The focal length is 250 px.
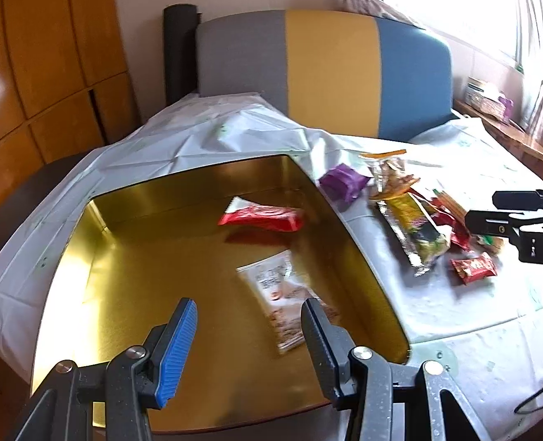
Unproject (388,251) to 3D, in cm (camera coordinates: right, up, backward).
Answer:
(12.8, -3.2, -25.5)

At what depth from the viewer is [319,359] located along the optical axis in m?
0.081

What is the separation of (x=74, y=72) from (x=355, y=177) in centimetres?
115.0

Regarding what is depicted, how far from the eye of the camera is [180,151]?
0.450 meters

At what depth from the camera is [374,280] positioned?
0.554 feet

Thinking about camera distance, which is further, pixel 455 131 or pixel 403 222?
pixel 455 131

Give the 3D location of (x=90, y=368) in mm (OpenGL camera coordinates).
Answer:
(-61, -50, -59)

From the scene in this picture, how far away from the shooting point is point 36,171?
0.547 m

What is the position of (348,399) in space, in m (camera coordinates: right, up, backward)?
(0.025, -0.053, -0.060)

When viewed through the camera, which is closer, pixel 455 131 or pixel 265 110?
pixel 265 110

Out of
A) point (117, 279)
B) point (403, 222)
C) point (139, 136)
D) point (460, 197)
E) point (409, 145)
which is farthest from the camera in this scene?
point (139, 136)

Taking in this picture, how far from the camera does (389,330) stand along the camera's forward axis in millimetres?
150

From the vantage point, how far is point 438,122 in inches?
34.26

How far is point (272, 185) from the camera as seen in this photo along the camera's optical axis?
33.7cm

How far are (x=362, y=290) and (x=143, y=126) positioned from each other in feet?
2.438

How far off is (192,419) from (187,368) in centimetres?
4.3

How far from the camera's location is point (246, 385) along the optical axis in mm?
158

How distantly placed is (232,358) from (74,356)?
0.513 ft

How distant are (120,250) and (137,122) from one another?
128.6cm

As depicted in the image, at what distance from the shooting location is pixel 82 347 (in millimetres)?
169

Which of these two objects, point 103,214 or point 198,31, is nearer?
point 103,214

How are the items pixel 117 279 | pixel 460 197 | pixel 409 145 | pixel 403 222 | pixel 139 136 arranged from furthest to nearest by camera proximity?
pixel 139 136, pixel 409 145, pixel 460 197, pixel 403 222, pixel 117 279

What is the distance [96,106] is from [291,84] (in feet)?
2.878
